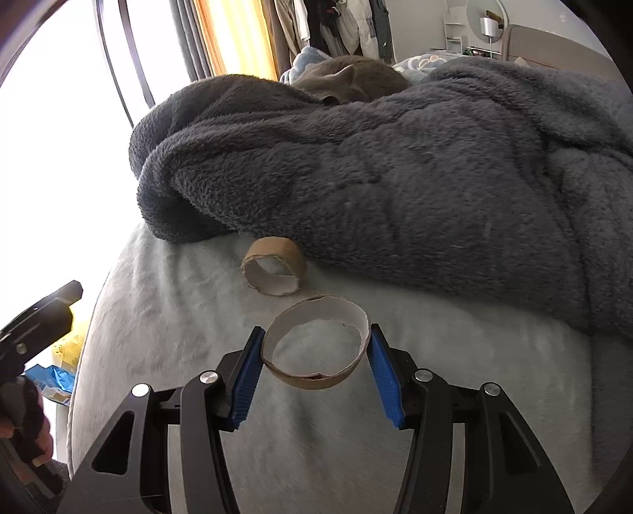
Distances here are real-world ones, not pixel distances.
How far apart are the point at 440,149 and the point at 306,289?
5.89 inches

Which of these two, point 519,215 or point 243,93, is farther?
point 243,93

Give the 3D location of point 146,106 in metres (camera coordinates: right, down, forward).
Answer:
(-1.487, -1.407, 1.387)

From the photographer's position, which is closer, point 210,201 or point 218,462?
point 218,462

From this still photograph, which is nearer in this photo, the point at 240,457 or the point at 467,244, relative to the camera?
the point at 240,457

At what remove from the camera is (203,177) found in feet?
0.547

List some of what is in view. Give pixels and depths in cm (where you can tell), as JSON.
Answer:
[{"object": "torn cardboard ring", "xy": [316, 380]}, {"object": "dark grey fleece blanket", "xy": [396, 178], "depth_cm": 15.2}, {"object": "light grey bed cover", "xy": [166, 299], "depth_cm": 19.5}, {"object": "grey cat", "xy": [353, 79], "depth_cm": 29.8}]

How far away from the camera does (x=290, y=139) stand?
0.189m

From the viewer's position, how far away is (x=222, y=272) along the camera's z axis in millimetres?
217

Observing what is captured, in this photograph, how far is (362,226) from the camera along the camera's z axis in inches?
6.04

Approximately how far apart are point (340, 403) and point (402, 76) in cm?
53.0

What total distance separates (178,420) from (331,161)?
0.612 ft

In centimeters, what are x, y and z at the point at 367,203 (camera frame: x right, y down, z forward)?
(3.4, -4.2, 15.3)

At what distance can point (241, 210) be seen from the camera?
0.171 meters

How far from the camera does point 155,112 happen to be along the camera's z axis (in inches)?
8.40

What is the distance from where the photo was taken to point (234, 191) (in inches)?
6.56

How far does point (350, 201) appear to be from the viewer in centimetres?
15.6

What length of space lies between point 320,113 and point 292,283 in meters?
0.175
